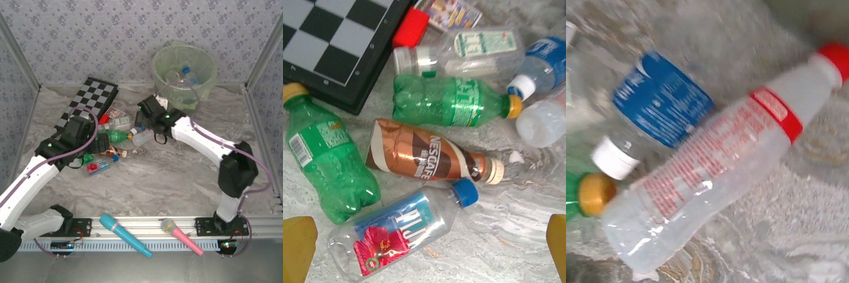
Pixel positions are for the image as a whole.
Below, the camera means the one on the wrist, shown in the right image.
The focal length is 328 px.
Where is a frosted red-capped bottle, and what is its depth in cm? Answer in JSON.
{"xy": [714, 162], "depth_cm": 20.3}
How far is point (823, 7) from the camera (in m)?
0.201
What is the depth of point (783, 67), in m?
0.264
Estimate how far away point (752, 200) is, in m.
0.247
